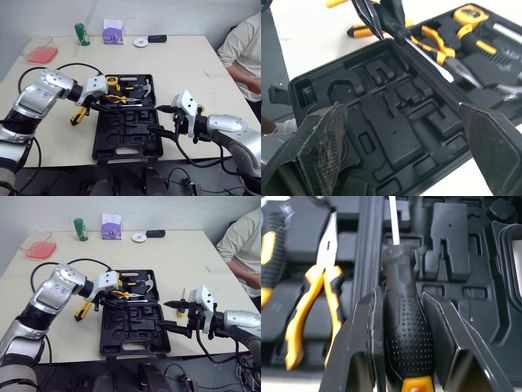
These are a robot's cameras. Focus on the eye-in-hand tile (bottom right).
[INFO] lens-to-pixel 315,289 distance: 15.9 cm
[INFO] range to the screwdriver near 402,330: 7.0 cm
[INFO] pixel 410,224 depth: 18.7 cm
